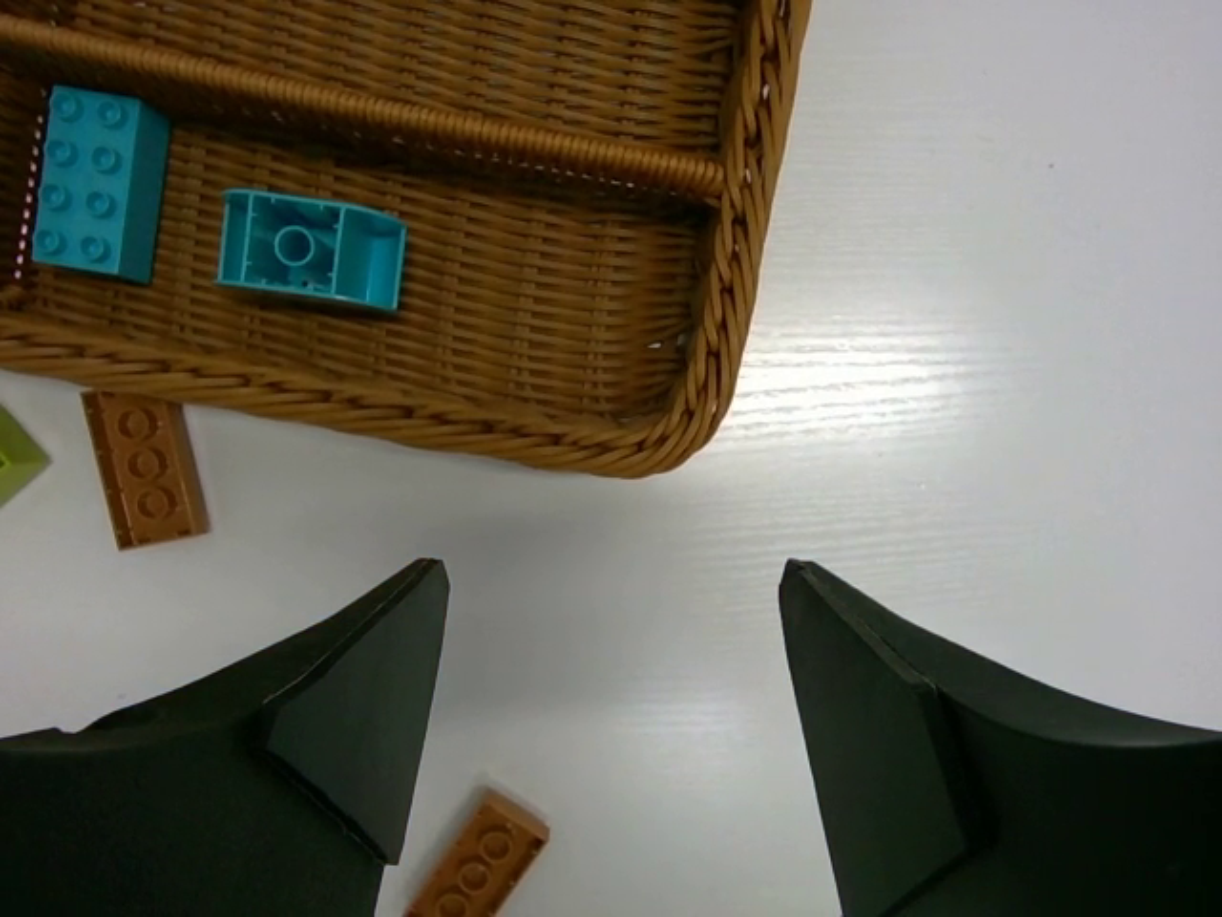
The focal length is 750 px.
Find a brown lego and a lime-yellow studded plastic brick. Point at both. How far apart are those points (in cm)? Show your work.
Brown lego: pixel (142, 447), depth ≈ 28.9 cm
Lime-yellow studded plastic brick: pixel (23, 459), depth ≈ 28.6 cm
Difference in the image plane ≈ 4.4 cm
Depth difference = 28.9 − 28.6 = 0.3 cm
Straight-line distance = √(difference in the image plane² + depth difference²) = √(4.4² + 0.3²) = 4.4 cm
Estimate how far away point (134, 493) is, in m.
0.295
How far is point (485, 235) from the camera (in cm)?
29.4
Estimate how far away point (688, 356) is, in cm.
25.4
